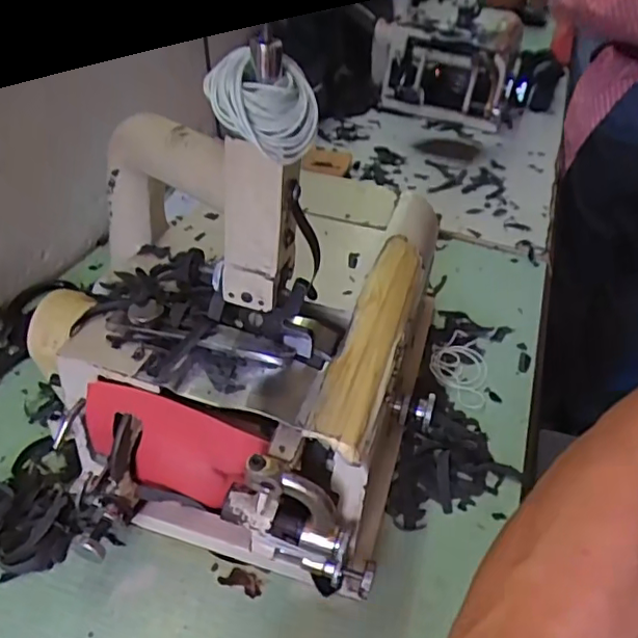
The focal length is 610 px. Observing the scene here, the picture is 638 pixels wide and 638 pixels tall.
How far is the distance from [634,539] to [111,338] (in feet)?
1.121

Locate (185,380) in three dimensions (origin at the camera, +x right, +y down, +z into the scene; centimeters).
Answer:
(-9.0, 4.2, 41.3)

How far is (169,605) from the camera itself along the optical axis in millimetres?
437

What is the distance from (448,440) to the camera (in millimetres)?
569

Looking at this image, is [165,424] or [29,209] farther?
[29,209]

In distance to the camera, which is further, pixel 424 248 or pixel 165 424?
pixel 424 248

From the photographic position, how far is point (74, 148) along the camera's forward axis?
2.421ft

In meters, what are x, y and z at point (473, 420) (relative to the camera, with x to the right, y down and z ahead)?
(0.153, 0.101, 0.607)

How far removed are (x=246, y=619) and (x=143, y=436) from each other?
149 millimetres

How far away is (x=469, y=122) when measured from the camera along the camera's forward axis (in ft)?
5.662

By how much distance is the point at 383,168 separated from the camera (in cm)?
126.1

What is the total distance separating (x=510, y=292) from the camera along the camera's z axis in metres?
0.854

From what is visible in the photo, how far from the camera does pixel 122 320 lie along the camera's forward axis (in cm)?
44.4

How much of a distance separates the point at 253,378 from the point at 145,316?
90 millimetres

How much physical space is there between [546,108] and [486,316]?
1.098 meters

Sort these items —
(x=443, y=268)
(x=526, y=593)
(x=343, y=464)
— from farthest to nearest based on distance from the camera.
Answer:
(x=443, y=268) → (x=343, y=464) → (x=526, y=593)

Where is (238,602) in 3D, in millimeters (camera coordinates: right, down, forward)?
(-58, 204, 441)

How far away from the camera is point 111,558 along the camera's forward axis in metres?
0.460

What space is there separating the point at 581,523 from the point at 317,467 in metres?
0.176

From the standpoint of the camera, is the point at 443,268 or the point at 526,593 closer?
the point at 526,593

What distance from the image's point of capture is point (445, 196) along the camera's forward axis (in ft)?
3.599

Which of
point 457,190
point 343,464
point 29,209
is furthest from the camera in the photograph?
point 457,190

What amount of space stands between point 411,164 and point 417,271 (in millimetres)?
757
